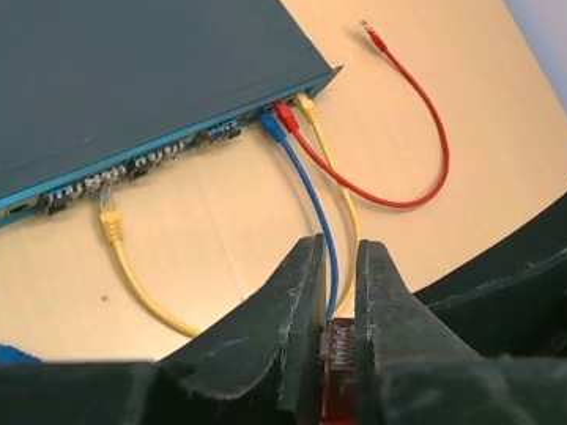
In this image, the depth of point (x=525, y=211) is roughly 70.8 cm.
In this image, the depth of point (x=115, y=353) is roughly 43.8 cm.
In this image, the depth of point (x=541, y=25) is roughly 88.0 cm.
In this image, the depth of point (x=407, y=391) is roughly 3.3 cm.
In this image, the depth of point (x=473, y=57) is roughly 80.0 cm.
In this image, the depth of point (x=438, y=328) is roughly 8.9 cm.
